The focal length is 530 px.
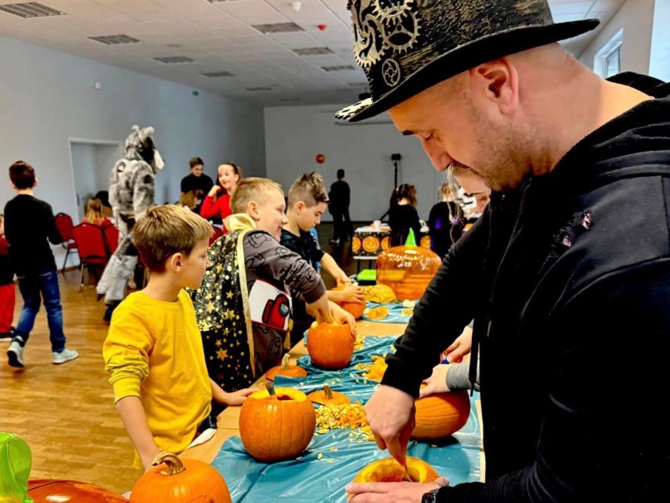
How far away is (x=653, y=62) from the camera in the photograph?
5.88 meters

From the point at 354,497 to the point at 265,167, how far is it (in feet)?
61.5

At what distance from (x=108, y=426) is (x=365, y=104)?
3.44 meters

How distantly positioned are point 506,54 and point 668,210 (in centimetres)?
25

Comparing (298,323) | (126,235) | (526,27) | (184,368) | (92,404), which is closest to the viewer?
(526,27)

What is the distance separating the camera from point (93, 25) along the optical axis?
784 centimetres

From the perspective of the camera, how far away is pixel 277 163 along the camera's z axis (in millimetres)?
18896

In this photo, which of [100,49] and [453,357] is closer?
[453,357]

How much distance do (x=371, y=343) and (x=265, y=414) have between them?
3.74 feet

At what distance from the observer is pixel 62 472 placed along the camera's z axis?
297 cm

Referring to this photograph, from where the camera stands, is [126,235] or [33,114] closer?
[126,235]

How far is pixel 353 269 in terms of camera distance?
8.95m

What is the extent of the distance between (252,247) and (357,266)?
6060 millimetres

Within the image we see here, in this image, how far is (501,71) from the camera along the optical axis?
65cm

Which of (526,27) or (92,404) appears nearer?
(526,27)

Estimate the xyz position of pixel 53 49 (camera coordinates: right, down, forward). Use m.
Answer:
(-4.90, -3.50, 9.23)

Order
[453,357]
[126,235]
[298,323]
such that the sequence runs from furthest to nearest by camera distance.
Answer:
[126,235]
[298,323]
[453,357]

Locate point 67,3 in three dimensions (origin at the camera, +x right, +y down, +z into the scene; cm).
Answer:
(-338, -314, 673)

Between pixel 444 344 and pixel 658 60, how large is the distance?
6.21 m

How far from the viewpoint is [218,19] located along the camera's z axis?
768 cm

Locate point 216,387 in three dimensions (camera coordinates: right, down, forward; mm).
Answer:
(-459, 525, 2060)

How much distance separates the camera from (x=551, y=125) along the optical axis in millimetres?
675

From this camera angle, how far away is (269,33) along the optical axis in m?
8.67
